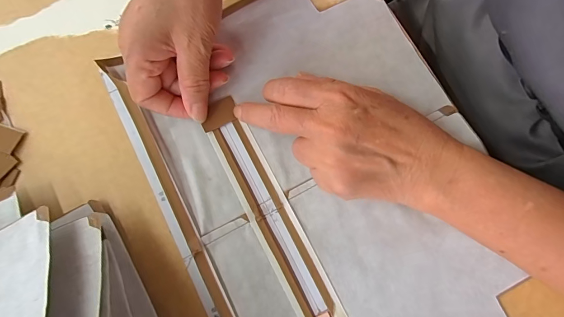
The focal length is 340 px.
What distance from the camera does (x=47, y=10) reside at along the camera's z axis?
1.033 feet

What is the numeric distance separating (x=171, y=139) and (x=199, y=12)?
10.4cm

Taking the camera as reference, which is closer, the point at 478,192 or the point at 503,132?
the point at 478,192

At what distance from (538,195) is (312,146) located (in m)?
0.144

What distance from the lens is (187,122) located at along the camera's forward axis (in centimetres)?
28.8

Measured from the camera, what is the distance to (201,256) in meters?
0.259

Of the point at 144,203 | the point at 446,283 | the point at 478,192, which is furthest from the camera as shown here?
the point at 144,203

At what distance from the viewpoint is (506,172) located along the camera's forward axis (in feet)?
0.700

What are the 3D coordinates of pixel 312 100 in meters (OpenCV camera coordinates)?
(0.021, -0.040, 0.233)

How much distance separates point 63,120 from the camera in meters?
0.296

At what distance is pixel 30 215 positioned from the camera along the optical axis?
0.247 m

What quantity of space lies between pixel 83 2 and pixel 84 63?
2.39 inches

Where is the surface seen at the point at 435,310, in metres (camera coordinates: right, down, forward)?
(0.113, 0.111, 0.244)

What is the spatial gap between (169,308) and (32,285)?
89mm

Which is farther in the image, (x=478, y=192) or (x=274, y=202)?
(x=274, y=202)

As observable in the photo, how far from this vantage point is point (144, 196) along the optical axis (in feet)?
0.918

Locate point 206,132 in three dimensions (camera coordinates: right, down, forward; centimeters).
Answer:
(-6.1, -2.2, 28.2)

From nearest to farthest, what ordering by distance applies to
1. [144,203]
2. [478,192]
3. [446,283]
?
[478,192] → [446,283] → [144,203]

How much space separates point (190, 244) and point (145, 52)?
143 millimetres

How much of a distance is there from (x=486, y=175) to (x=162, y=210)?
0.237 meters

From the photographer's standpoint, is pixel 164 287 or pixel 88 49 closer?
pixel 164 287

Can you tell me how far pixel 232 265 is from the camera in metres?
0.259

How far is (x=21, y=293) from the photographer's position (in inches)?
8.42
